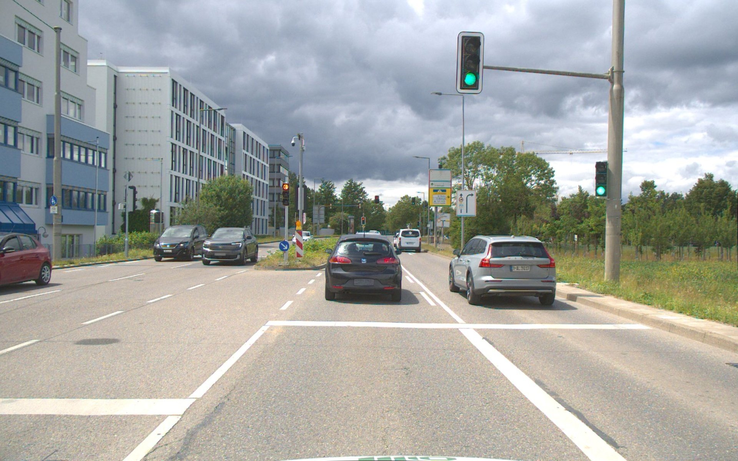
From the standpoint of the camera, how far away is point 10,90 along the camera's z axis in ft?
137

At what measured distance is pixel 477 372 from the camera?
274 inches

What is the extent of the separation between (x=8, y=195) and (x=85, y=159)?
38.2 feet

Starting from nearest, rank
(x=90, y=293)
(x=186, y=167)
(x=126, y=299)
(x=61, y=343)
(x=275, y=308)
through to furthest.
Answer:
(x=61, y=343) → (x=275, y=308) → (x=126, y=299) → (x=90, y=293) → (x=186, y=167)

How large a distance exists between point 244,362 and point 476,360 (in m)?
2.80

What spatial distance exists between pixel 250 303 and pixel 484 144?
69.2 meters

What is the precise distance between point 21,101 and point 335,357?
1710 inches

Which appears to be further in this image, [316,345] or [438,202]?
[438,202]

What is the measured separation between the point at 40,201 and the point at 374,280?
1668 inches

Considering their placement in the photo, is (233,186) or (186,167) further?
(186,167)

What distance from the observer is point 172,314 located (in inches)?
453

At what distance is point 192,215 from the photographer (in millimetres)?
44597

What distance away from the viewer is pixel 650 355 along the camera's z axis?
791 cm

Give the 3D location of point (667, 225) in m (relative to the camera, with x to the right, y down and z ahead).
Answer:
(24.76, -0.09, 52.60)

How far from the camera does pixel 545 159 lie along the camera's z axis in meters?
77.0

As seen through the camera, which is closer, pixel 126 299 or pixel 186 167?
pixel 126 299

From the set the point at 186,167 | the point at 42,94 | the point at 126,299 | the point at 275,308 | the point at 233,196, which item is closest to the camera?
the point at 275,308

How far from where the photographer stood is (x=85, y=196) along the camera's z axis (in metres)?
52.5

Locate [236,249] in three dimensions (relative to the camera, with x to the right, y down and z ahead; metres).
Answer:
(-6.15, 0.95, 27.56)

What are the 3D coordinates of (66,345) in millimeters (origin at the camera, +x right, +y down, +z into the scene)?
(-4138, 1520, 8317)

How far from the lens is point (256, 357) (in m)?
7.57

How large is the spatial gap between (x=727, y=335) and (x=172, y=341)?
25.6 ft

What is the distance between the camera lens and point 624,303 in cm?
1273
